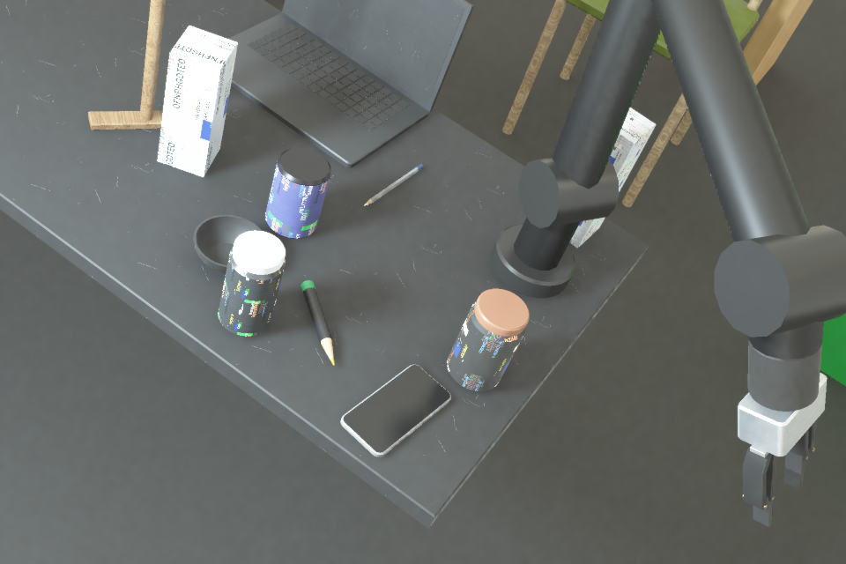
Query: Camera distance of the phone at pixel (396, 410)? Tell me briefly.
Result: It's roughly 4.2 feet from the lens.
Query: depth of the marker at pixel (318, 318)
Tell me briefly.
Result: It's roughly 4.4 feet from the lens.
Query: Can you tell me which is farther away, the laptop at pixel (350, 68) or the box at pixel (196, 100)? Tell me briefly.
Result: The laptop is the more distant one.
Query: Let me know the depth of the surface at (274, 182). Tell me briefly.
Result: That's 4.6 feet.
